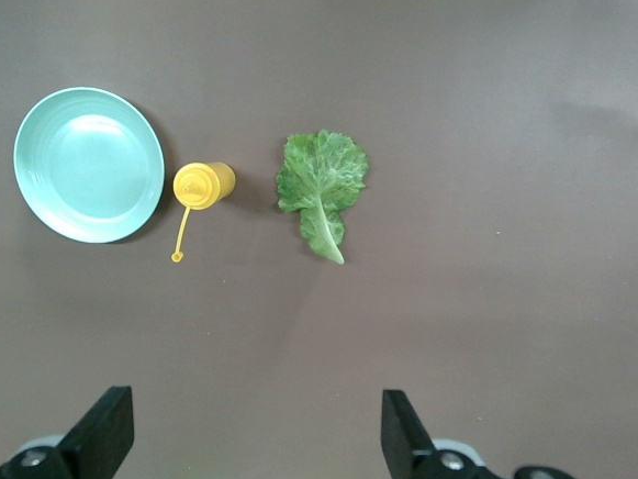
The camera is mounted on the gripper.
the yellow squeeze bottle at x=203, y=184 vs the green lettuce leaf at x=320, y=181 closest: The yellow squeeze bottle.
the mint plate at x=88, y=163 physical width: 0.198 m.
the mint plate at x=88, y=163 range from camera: 0.567 m.
